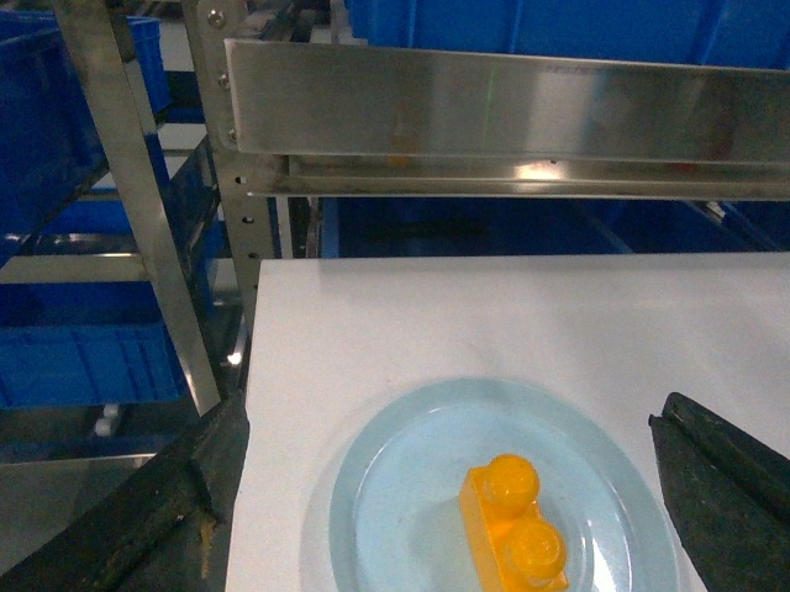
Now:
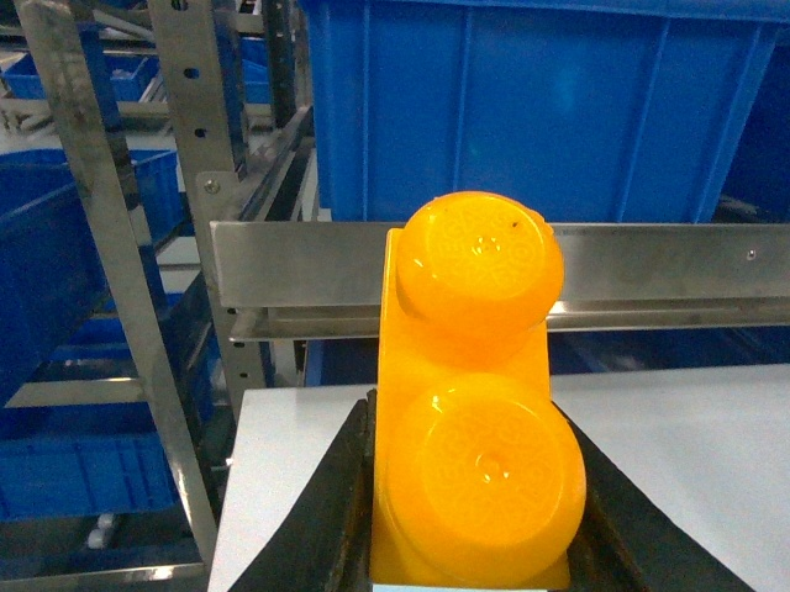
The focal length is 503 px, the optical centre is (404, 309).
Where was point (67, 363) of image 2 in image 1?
[58, 238]
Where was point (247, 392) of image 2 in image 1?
[264, 262]
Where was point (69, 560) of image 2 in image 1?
[78, 446]
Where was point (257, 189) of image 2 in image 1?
[272, 19]
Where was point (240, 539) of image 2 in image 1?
[268, 406]
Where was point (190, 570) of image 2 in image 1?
hidden
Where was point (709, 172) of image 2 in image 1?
out of view
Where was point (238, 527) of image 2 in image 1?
[266, 394]
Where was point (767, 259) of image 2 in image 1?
out of view
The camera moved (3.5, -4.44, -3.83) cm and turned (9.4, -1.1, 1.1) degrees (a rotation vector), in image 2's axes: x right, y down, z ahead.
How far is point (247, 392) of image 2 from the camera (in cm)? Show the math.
Match in image 1: (264, 262)
Lens distortion: small
Without the rotation = (264, 262) rotated by (-9.4, 1.1, -1.1) degrees = (274, 347)
Shift in y = 347 - 392 = -45 px
Pixels from centre = 347 - 309 = 38 px
Depth = (focal length · move down - pixels from centre · move ahead) / shift = (503 · (-4.44) - 38 · (-3.83)) / (-45) = (-2233.32 - (-145.54)) / (-45) = -2087.78 / (-45) = 46.4 cm
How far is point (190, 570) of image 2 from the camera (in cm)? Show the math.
Match in image 1: hidden, so can't triangulate
Depth ≈ 80.5 cm
